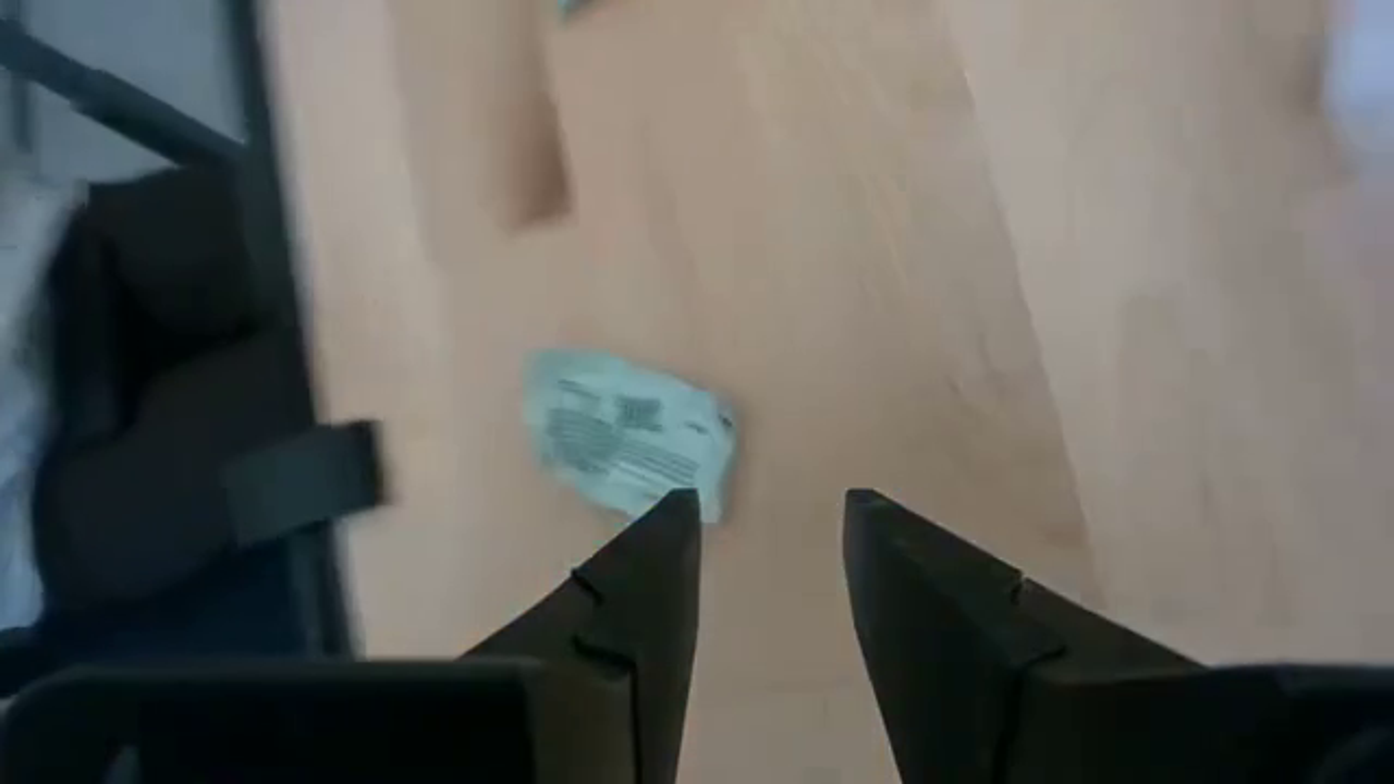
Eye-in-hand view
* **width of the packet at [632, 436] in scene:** 0.034 meters
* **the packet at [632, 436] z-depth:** 0.162 meters
